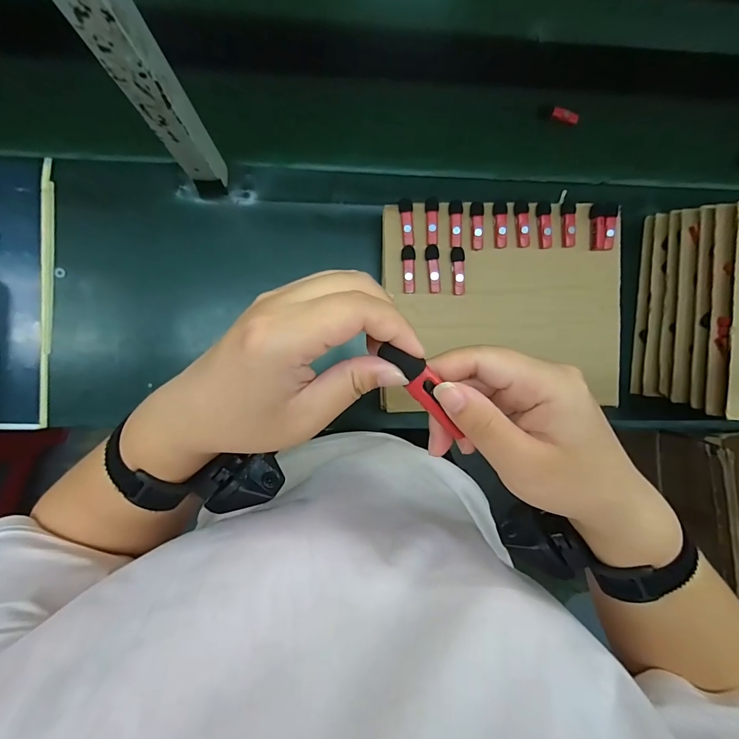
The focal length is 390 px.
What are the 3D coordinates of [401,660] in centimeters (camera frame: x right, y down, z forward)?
(1.4, 13.1, 17.4)

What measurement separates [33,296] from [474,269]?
66.3 centimetres

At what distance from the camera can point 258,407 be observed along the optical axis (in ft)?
0.565

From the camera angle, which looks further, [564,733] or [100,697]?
[564,733]

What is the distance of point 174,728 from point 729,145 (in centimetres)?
99.1

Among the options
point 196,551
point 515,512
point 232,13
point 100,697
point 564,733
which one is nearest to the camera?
point 100,697

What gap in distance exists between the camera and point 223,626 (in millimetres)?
172

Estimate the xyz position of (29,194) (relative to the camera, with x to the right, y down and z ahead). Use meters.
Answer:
(-0.496, -0.255, 0.564)

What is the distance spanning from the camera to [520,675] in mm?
184

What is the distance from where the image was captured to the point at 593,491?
0.184 m

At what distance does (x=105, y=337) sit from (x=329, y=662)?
622 millimetres

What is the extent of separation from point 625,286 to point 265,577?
728 millimetres

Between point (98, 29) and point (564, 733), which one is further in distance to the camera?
point (98, 29)

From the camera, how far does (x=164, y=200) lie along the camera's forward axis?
1.895 ft

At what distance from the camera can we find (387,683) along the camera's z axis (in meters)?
0.165

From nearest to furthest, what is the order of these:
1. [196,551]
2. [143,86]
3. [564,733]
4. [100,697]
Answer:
[100,697] → [564,733] → [196,551] → [143,86]

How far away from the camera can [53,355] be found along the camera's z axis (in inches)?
22.99

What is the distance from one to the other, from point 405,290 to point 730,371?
0.459 metres

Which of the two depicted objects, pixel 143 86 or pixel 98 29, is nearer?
pixel 98 29

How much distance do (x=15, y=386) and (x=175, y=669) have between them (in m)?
0.655

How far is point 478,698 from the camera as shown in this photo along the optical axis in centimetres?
16.8

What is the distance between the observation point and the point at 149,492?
0.224m

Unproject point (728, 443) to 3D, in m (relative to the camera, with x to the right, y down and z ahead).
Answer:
(0.982, 0.202, 1.055)
